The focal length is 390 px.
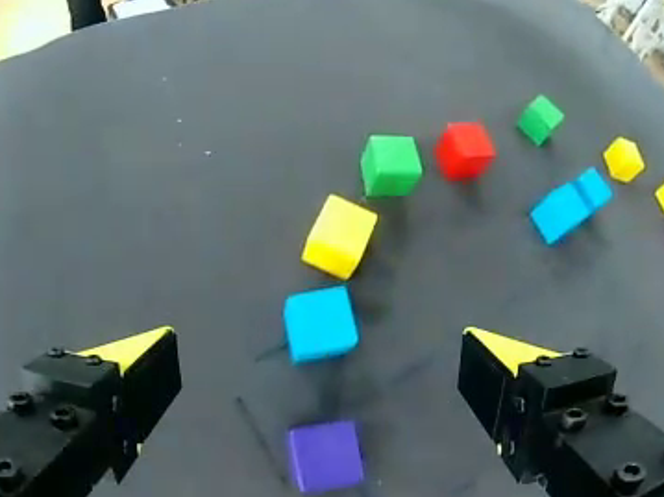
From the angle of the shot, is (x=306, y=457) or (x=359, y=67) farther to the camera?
(x=359, y=67)

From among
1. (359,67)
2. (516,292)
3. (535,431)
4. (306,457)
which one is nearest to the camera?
(535,431)

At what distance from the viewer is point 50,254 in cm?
20.2

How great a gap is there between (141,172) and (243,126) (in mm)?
80

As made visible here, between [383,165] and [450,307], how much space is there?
0.316 feet

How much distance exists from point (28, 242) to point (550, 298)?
0.354m

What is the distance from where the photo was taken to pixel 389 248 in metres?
0.240

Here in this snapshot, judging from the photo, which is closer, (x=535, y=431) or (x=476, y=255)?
(x=535, y=431)

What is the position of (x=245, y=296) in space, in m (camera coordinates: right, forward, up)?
(-0.048, 0.214, -0.027)

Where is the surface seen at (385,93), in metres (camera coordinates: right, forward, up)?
(0.044, 0.302, 0.127)

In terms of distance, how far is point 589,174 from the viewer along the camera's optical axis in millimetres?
246

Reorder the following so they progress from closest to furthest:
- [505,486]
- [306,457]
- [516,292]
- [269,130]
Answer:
[306,457], [505,486], [516,292], [269,130]

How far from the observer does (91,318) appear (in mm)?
192

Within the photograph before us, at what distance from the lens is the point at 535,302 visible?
0.238 metres

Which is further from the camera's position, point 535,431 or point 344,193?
point 344,193

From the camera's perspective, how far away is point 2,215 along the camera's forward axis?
204 millimetres

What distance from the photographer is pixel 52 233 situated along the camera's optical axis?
0.682 feet

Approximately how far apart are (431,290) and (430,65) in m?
0.221

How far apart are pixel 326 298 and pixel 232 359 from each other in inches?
2.45

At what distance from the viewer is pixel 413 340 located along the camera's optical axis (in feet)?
0.713

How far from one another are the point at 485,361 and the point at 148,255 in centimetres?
19.3

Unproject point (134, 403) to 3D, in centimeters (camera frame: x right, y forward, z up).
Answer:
(-4.7, 8.0, -3.9)

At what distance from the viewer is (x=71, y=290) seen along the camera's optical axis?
196 mm
